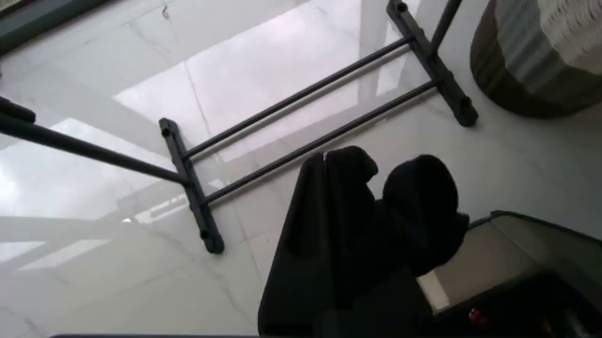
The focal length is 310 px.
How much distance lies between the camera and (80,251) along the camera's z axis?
2.493 ft

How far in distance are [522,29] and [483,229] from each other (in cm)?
31.5

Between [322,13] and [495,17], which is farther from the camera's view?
[322,13]

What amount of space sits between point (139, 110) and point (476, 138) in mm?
834

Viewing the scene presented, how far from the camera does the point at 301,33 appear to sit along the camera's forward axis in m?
0.78

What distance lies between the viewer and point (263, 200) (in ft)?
2.38

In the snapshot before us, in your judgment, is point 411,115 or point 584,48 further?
point 411,115

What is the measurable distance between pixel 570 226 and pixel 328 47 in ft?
2.17

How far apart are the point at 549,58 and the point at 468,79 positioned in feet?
0.87

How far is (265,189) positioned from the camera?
28.65 inches

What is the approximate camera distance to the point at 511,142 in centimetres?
66.7

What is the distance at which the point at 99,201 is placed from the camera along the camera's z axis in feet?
2.55

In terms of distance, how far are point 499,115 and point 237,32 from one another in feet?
2.20

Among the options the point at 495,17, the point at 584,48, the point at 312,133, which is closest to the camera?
the point at 584,48

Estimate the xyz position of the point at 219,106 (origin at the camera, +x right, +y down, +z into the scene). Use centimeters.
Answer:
(-19.7, -15.9, 77.6)

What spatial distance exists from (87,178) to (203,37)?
0.48 m

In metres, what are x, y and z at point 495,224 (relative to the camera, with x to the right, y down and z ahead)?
(0.303, 0.086, 0.462)

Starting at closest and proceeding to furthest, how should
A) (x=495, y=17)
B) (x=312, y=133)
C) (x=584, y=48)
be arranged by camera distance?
(x=584, y=48), (x=495, y=17), (x=312, y=133)

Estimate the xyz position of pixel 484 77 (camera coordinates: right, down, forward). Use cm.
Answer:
(39.7, -19.4, 63.8)

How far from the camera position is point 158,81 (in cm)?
81.1

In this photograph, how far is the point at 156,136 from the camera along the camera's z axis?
79.0cm

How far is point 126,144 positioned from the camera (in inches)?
31.34

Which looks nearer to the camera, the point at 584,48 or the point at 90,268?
the point at 584,48
